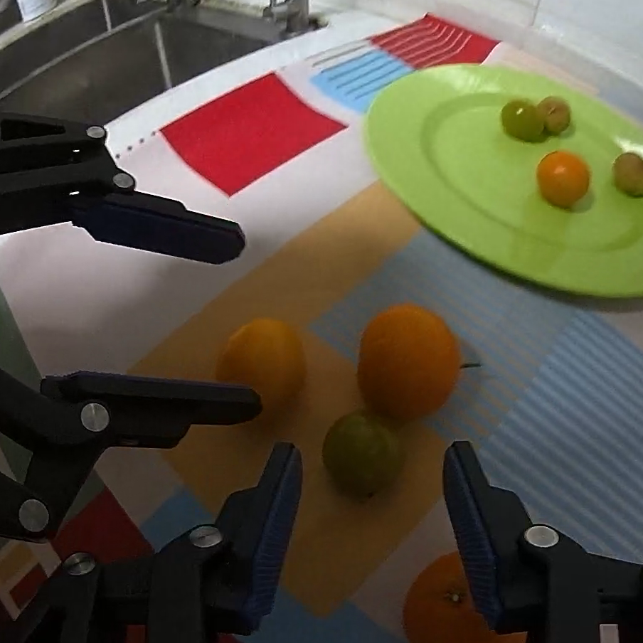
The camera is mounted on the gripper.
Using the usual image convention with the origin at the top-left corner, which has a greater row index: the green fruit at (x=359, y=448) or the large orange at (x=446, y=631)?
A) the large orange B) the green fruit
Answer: A
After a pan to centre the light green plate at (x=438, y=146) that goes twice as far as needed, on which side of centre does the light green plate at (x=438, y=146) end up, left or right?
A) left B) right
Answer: A
